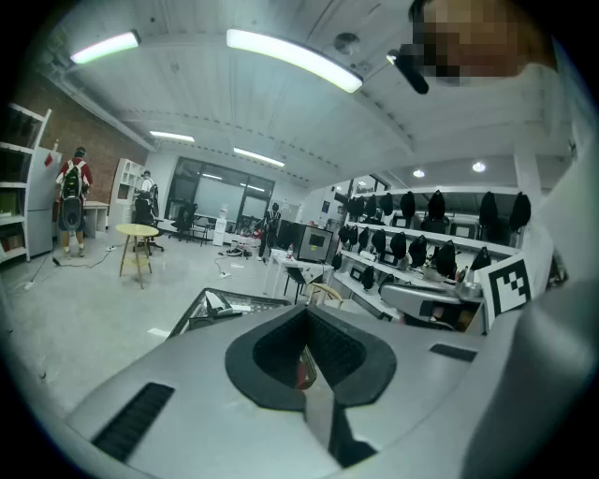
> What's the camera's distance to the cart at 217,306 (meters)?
0.58 metres
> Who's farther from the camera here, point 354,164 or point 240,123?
point 354,164
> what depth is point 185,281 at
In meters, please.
1.74 metres
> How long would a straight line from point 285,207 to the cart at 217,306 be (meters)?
4.05 metres
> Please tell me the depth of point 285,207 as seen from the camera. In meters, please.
4.42 metres
